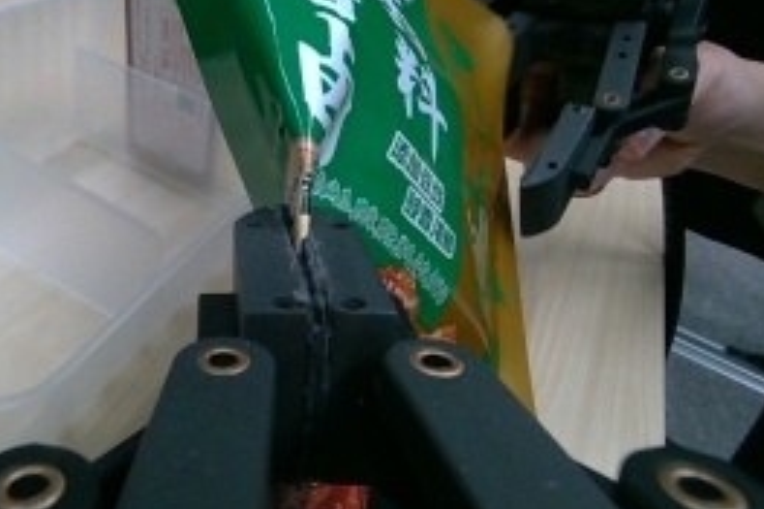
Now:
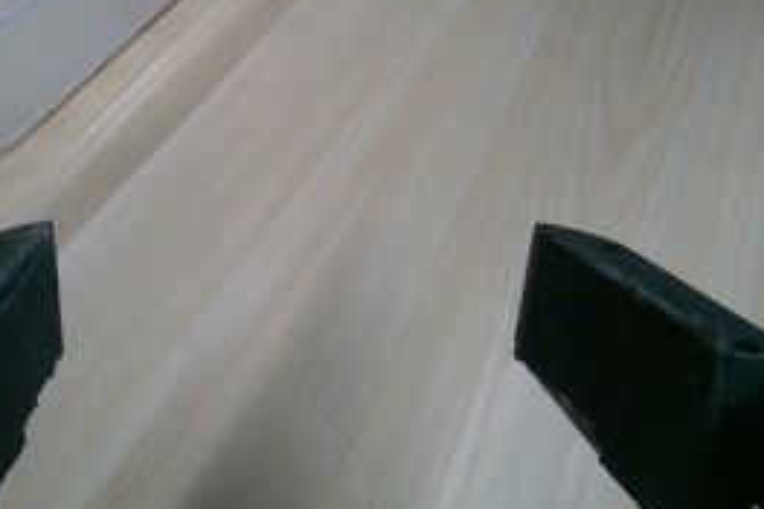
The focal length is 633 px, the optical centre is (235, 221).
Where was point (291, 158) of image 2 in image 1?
hidden
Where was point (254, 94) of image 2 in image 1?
hidden
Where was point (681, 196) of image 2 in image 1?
hidden
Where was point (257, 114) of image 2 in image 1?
hidden
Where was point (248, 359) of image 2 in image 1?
out of view
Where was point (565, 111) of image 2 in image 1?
hidden
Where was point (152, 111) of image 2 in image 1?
[144, 417]
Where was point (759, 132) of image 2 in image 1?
[611, 421]
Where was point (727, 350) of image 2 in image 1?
on the gripper
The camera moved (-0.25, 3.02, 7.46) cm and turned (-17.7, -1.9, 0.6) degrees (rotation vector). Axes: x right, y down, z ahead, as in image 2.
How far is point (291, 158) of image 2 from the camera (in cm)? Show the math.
In image 1: hidden, so can't triangulate
Depth by eye ~ 18.4 cm
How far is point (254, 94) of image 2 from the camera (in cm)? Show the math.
In image 1: hidden, so can't triangulate
Depth by eye ~ 19.5 cm
